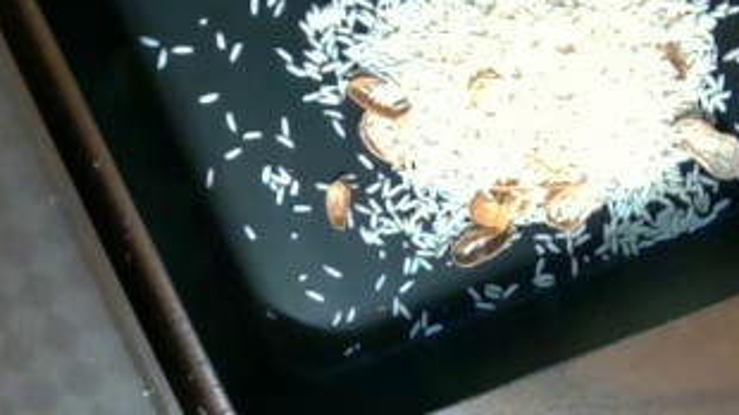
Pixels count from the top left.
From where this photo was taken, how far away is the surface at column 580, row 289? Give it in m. about 0.262 metres
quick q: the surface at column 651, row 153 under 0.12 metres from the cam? nope
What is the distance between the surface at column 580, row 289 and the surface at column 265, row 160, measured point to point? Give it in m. about 0.114 metres
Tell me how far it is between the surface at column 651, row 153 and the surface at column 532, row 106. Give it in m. about 0.043 metres
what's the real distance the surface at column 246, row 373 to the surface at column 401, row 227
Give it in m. about 0.070 metres
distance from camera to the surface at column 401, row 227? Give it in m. about 0.262 metres
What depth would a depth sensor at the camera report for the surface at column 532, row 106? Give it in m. about 0.246 metres
